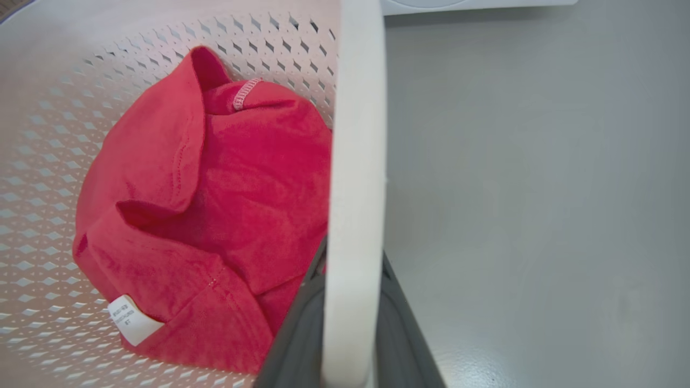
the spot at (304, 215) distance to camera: 163 millimetres.
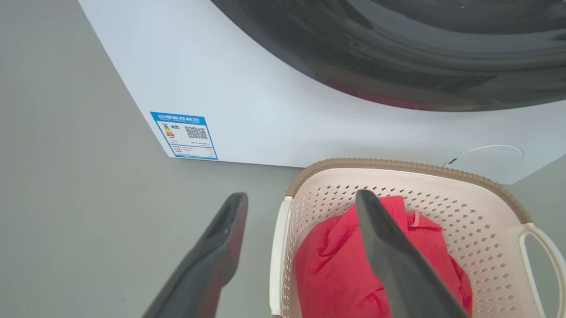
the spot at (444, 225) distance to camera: 432 millimetres.
